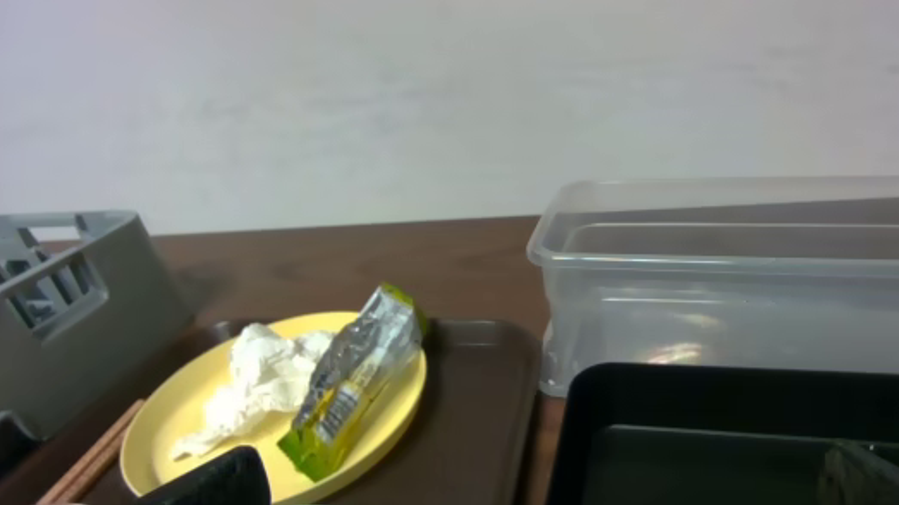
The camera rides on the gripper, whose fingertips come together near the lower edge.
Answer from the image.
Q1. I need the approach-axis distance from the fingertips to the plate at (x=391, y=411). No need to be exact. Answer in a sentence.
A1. The approach depth from the fingertips to the plate at (x=391, y=411) is about 21 cm.

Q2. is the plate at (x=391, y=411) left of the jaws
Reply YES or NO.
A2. YES

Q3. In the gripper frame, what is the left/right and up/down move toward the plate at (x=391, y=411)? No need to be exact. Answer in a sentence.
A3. The alignment correction needed for the plate at (x=391, y=411) in gripper coordinates is 9 cm to the left and 14 cm down.

